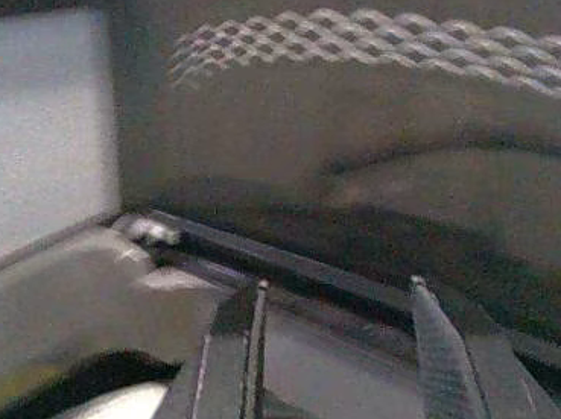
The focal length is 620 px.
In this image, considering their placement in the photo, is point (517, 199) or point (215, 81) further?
point (215, 81)

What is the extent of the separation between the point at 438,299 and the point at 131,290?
36.8cm

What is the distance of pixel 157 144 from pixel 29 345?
16.0cm

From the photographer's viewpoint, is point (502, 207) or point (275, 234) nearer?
point (502, 207)

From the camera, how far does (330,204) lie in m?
0.337

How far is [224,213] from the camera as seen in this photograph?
0.392 metres

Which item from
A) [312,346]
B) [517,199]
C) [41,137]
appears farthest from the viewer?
[41,137]

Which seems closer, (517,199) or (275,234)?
(517,199)

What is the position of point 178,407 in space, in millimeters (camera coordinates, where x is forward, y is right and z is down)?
(77, -13, 25)

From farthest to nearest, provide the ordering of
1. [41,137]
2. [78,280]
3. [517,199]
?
[41,137] > [78,280] > [517,199]

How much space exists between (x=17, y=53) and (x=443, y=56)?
0.403 m

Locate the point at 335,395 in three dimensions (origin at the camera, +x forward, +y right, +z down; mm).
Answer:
(323, 29, 98)

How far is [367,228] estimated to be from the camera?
1.076 feet

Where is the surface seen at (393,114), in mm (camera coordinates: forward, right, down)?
(294, 53, -45)

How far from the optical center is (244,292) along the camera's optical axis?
0.325 ft

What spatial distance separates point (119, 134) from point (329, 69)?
182mm

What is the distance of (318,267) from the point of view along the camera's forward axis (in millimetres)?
356

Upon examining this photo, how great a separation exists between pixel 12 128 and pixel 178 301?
25.3 cm

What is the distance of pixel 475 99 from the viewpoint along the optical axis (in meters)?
0.267

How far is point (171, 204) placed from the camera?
421 mm

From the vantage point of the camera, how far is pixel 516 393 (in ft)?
0.255

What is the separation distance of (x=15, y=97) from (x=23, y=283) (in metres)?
0.205

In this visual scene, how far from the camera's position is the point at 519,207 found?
27.1 centimetres
